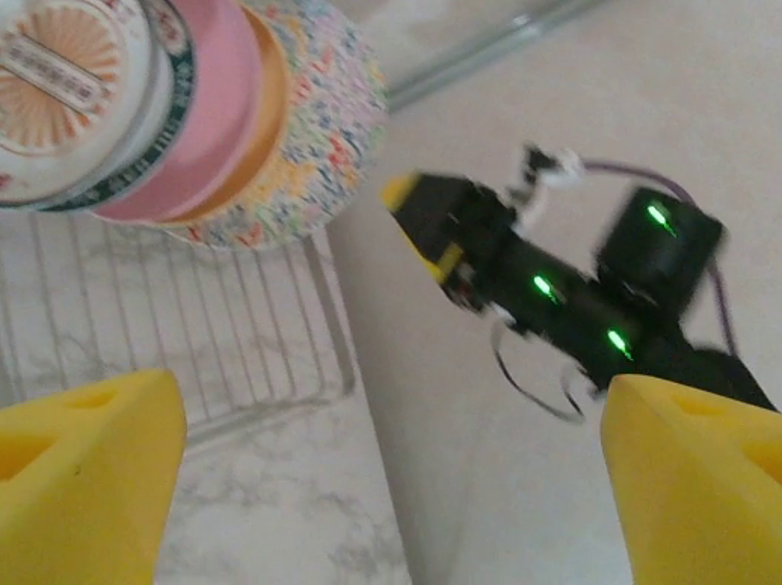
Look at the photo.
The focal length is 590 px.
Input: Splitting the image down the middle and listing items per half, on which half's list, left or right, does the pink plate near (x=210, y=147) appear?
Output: left
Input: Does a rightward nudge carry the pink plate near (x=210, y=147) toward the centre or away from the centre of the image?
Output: toward the centre
